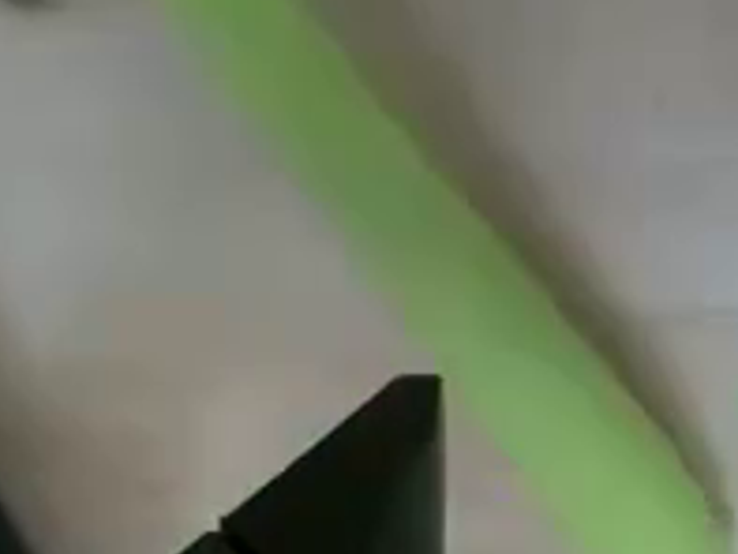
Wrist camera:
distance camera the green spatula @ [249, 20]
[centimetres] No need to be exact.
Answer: around 11 centimeters
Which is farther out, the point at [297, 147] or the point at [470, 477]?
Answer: the point at [470, 477]
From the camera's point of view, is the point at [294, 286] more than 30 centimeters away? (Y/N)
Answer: N
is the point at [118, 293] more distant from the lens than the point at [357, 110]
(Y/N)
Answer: Y
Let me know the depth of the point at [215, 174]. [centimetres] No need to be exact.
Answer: around 14 centimeters
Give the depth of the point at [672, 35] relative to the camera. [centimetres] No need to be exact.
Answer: around 11 centimeters
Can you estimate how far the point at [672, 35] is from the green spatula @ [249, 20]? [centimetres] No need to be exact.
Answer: around 4 centimeters
